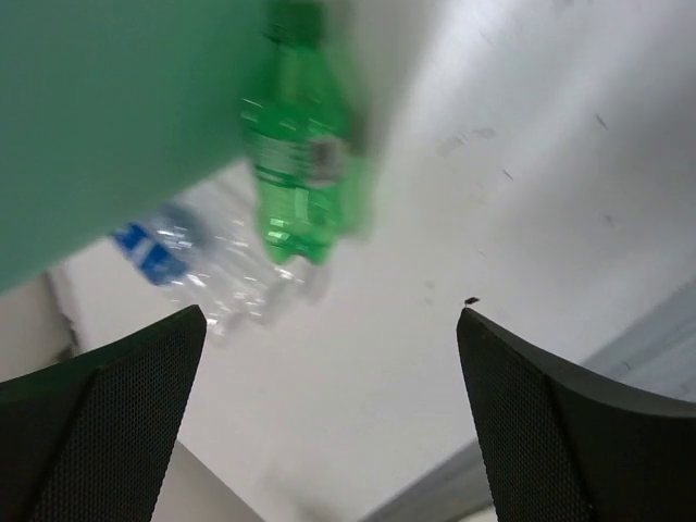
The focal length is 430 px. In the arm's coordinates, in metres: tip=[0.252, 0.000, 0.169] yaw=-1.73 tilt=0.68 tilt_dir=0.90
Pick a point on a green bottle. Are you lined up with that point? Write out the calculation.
Green bottle: at (296, 113)
Going straight down, the gripper lands at: (485, 183)
Gap right in the image ≈ -0.105 m
Gap up in the image ≈ 0.035 m
Image right, in the arm's axes = (cos(yaw), sin(yaw)) = (cos(-1.73), sin(-1.73)) = (-0.159, -0.987)
Image up, in the arm's axes = (-sin(yaw), cos(yaw)) = (0.987, -0.159)
Move = gap right * image right + gap up * image up = -0.105 * (-0.159, -0.987) + 0.035 * (0.987, -0.159) = (0.051, 0.098) m
New position = tip + move = (0.252, 0.000) + (0.051, 0.098) = (0.303, 0.098) m
Distance to move = sqrt(0.051^2 + 0.098^2) = 0.110 m
Lined up (within 0.02 m)? 0.110 >= 0.02, so no
